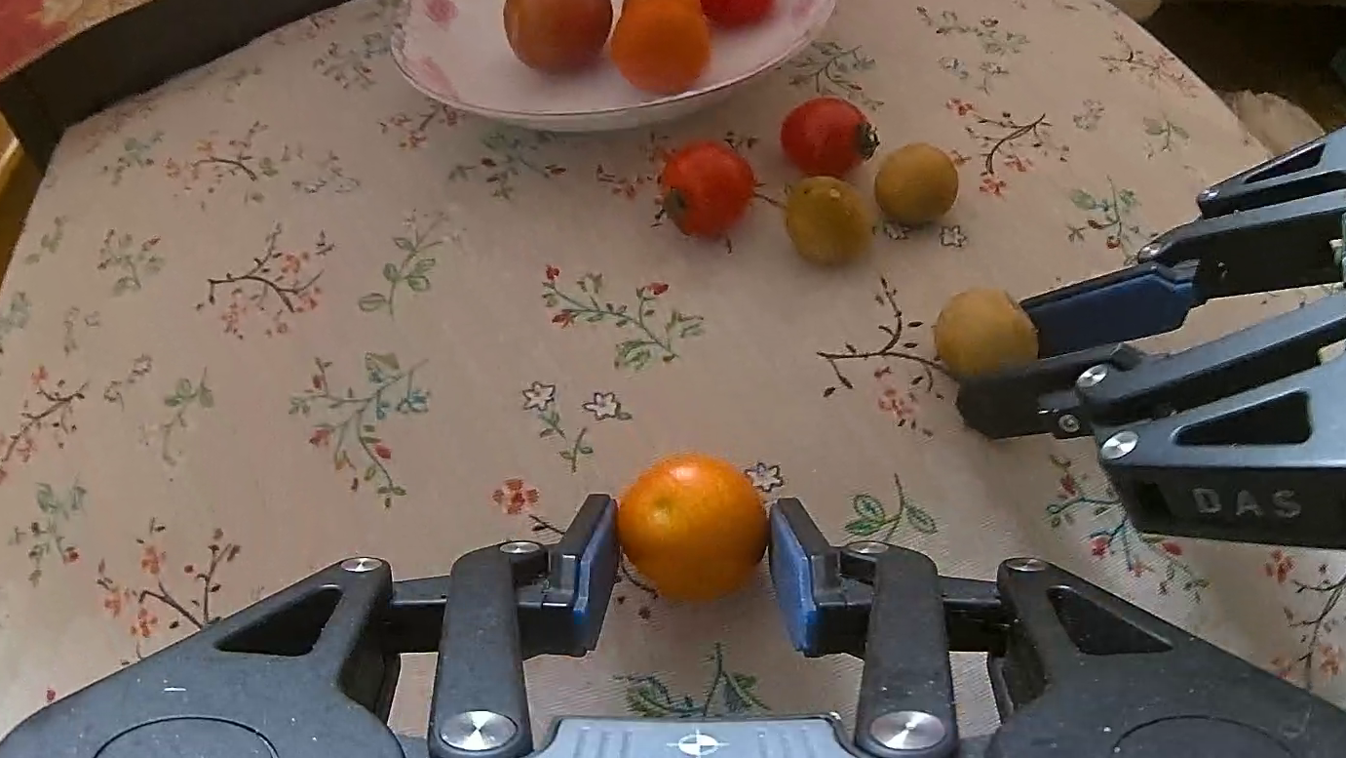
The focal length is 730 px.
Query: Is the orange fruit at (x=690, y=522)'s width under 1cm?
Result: no
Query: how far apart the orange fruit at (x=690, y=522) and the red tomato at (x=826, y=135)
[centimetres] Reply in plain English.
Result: Going straight from the orange fruit at (x=690, y=522) to the red tomato at (x=826, y=135) covers 14.1cm.
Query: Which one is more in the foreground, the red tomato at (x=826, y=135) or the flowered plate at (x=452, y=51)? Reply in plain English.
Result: Comparing how far the red tomato at (x=826, y=135) and the flowered plate at (x=452, y=51) are from the camera, the nearer is the red tomato.
